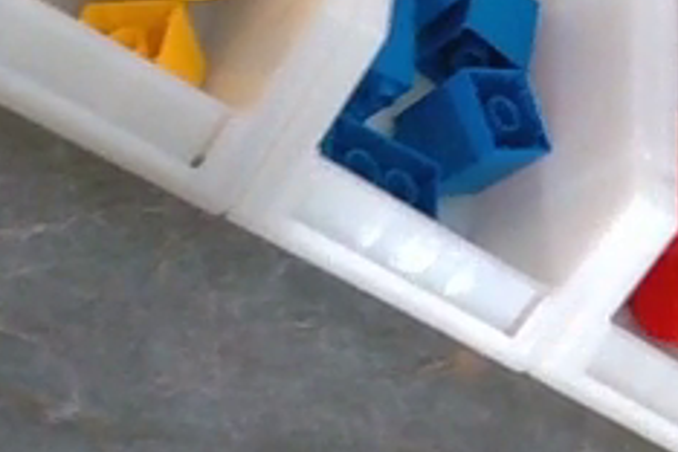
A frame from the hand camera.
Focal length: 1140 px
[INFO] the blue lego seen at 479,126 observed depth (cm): 37.8
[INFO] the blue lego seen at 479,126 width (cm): 4.3
